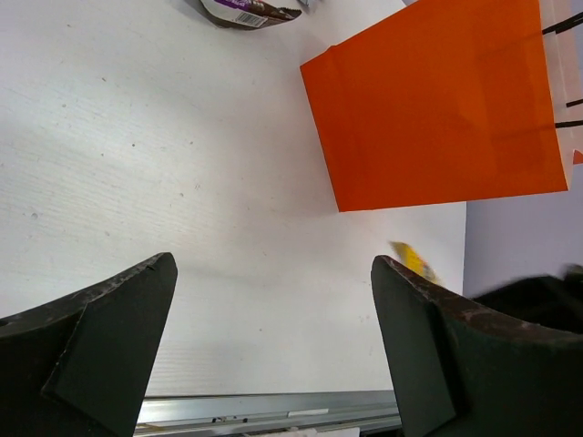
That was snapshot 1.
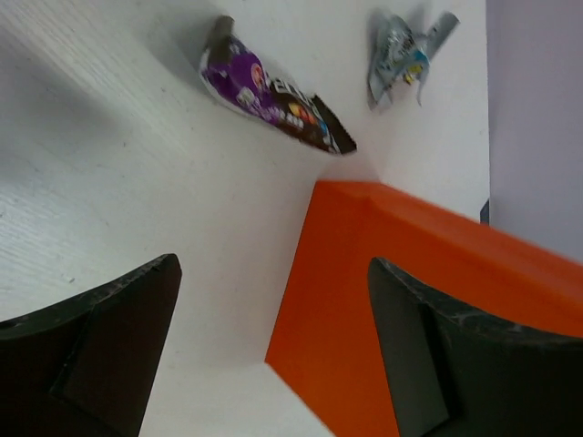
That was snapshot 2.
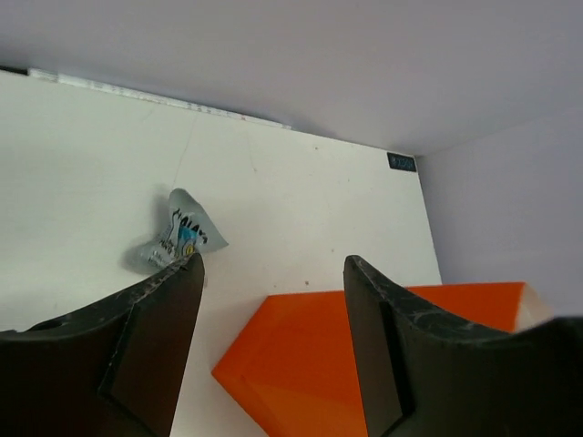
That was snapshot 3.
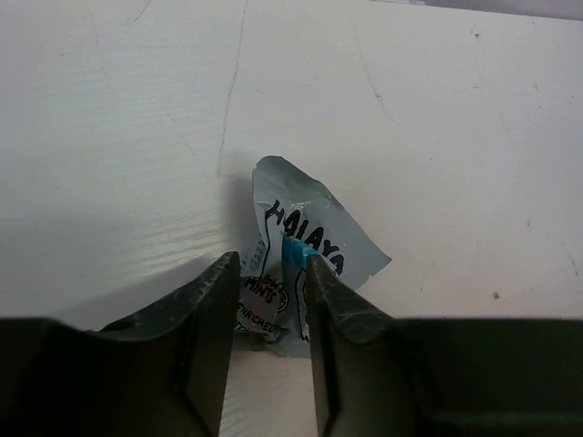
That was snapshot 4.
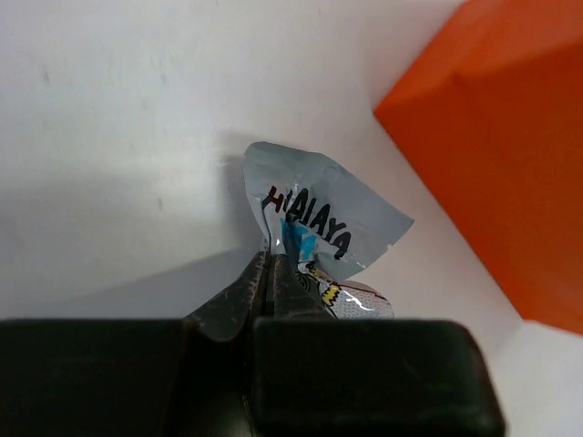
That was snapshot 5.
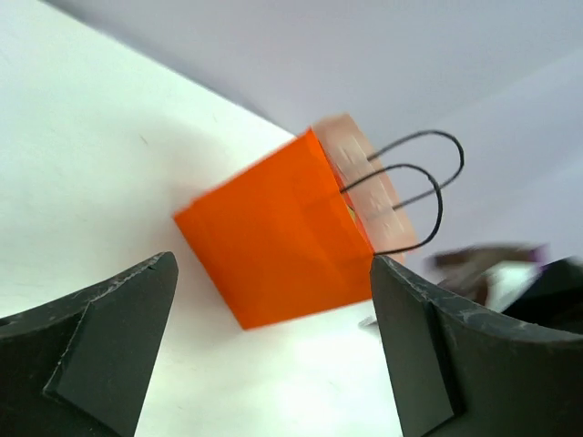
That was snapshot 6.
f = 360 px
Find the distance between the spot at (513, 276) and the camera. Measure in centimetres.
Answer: 24.0
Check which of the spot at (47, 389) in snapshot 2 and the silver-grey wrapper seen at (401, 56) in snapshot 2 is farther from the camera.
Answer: silver-grey wrapper seen at (401, 56) in snapshot 2
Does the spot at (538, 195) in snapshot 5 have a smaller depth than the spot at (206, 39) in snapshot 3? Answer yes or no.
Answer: yes
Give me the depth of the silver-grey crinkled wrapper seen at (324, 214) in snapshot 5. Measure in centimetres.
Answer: 15.5
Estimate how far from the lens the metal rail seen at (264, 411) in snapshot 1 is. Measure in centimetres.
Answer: 40.7
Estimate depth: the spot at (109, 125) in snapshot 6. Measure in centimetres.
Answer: 50.3
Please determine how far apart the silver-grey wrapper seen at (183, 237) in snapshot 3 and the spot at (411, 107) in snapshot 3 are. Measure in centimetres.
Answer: 38.6
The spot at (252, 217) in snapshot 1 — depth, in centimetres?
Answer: 41.1
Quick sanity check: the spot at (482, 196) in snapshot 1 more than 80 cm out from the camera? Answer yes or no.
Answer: no
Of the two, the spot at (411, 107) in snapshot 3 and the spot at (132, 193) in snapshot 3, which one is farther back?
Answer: spot at (411, 107) in snapshot 3
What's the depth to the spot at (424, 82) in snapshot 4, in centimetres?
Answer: 24.9
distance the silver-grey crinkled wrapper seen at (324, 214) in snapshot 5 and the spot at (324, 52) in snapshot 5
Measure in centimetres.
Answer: 9.0
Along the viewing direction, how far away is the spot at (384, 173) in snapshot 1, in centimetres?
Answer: 43.6
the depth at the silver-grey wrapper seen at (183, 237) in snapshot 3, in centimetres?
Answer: 34.3
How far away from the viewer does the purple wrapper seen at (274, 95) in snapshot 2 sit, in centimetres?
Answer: 20.6
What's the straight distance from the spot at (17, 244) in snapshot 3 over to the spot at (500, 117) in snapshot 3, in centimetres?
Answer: 70.8
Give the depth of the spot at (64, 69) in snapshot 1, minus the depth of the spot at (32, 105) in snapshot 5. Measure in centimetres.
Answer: 16.1
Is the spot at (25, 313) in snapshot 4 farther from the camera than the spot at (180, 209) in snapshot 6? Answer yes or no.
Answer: no
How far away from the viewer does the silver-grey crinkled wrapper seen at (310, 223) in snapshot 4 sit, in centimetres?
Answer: 15.5
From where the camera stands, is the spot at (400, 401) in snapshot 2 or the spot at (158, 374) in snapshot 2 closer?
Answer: spot at (400, 401) in snapshot 2
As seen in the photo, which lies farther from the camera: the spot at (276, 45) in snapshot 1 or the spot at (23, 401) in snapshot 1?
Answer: spot at (276, 45) in snapshot 1
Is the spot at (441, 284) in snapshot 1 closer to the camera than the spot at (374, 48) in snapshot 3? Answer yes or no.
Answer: no
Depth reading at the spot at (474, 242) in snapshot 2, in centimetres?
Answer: 25.3
